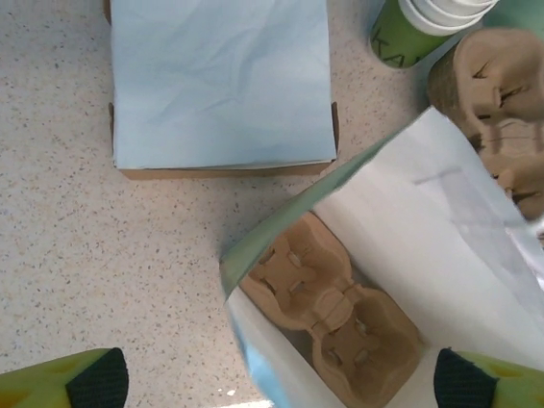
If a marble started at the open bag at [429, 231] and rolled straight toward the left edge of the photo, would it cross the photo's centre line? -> yes
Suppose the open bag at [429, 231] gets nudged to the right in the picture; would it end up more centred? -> no
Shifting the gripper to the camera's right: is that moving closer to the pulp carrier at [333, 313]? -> yes
